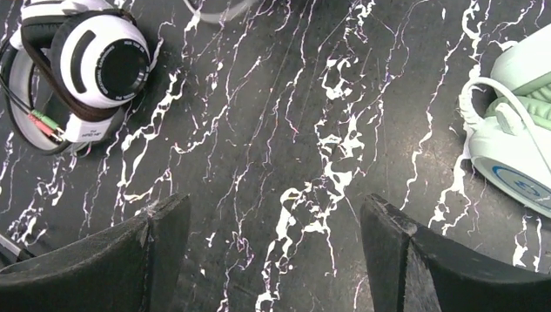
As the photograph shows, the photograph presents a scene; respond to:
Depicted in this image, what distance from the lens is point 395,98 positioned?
0.336 meters

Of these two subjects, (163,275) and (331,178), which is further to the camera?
(331,178)

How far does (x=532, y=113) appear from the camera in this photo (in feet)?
0.706

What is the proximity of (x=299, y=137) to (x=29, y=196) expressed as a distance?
1.267 feet

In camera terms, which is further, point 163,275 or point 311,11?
point 311,11

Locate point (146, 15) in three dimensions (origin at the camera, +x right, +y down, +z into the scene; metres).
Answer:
(-0.156, -0.171, 0.465)

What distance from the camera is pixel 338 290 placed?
1.112ft

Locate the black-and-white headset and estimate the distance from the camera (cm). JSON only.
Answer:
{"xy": [92, 61], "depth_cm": 37.1}

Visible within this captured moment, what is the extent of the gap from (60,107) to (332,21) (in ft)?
1.224

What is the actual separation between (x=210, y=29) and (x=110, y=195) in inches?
8.95

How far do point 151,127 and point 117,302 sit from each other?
0.378 m

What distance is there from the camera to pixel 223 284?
1.264ft

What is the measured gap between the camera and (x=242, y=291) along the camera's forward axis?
376 millimetres

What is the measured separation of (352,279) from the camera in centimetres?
33.5

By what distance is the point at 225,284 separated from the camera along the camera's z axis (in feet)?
1.262

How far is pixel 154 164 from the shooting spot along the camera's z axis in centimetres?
43.6

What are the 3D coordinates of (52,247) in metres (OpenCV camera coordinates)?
(-0.281, 0.115, 0.487)

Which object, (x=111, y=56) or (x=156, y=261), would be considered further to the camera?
(x=111, y=56)
